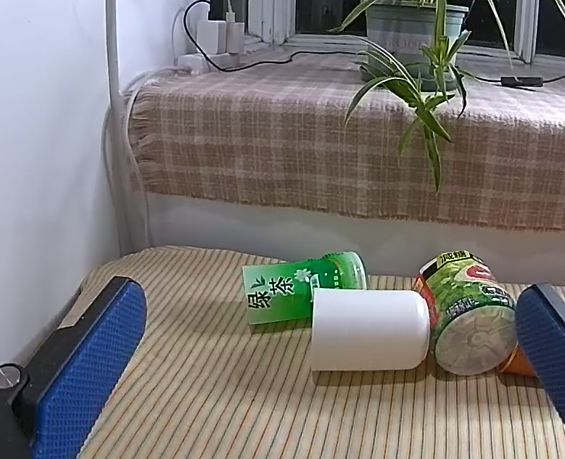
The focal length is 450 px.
What is the true 3D distance from the spot at column 278, row 241 to the spot at column 286, row 275? [m] A rough figure will do.
Answer: Estimated: 0.15 metres.
Of the spot at column 411, row 35 and the spot at column 286, row 275, which sits deeper in the scene?
Answer: The spot at column 411, row 35 is the farther one.
How far off is the spot at column 278, row 241 from whoever took this picture? [m] A rough figure will do.
Answer: Close to 0.57 metres.
Please report the distance between the lens and the spot at column 68, row 334. [m] A rough figure will do.
Answer: The camera is 0.09 metres from the spot at column 68, row 334.
Tell me by how much the spot at column 281, row 230 is farther from the camera than the spot at column 7, row 307. [m] A rough figure will do.
Answer: About 0.16 metres further away.
